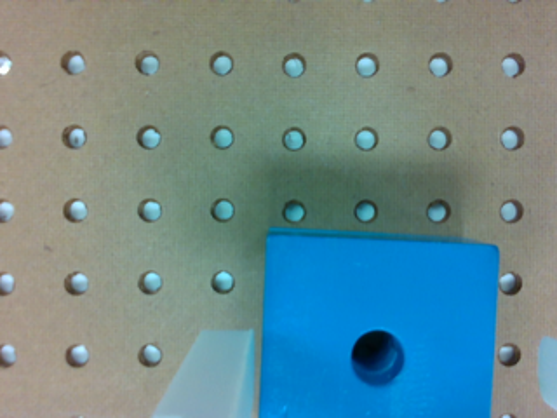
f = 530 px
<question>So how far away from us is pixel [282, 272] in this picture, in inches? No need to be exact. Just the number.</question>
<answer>6</answer>
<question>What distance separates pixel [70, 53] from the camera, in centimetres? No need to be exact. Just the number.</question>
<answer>18</answer>
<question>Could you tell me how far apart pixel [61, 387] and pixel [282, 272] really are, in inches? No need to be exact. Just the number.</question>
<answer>4</answer>
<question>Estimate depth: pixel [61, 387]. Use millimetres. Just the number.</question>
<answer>188</answer>
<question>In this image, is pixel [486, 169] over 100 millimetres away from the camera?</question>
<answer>Yes.</answer>
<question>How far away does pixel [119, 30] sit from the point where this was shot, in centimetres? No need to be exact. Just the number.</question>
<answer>18</answer>
